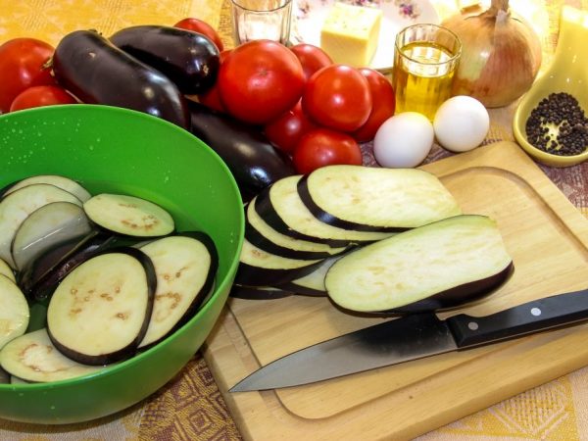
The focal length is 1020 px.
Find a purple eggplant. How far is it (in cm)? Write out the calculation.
Position in the image: (116, 77)
Endpoints: (55, 49), (188, 115)
Apparent span = √((188 - 55)² + (115 - 49)²) = 148 px
Real span ≈ 11.6 cm
Depth = focal length · real span / apparent span = 1020 · 11.6 / 148 = 79.9 cm
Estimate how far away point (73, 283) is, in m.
0.685
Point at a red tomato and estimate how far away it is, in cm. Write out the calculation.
Position in the image: (260, 81)
Endpoints: (223, 103), (297, 59)
Apparent span = √((297 - 223)² + (103 - 59)²) = 86 px
Real span ≈ 6.9 cm
Depth = focal length · real span / apparent span = 1020 · 6.9 / 86 = 81.8 cm
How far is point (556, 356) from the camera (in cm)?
73.6
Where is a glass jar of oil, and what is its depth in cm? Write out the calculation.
Position in the image: (424, 68)
Endpoints: (416, 111), (432, 24)
Apparent span = √((432 - 416)² + (111 - 24)²) = 88 px
Real span ≈ 7.6 cm
Depth = focal length · real span / apparent span = 1020 · 7.6 / 88 = 88.1 cm
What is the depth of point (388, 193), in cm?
78.4
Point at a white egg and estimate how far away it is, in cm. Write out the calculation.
Position in the image: (404, 140)
Endpoints: (375, 159), (430, 122)
Apparent span = √((430 - 375)² + (159 - 122)²) = 66 px
Real span ≈ 5.4 cm
Depth = focal length · real span / apparent span = 1020 · 5.4 / 66 = 83.5 cm
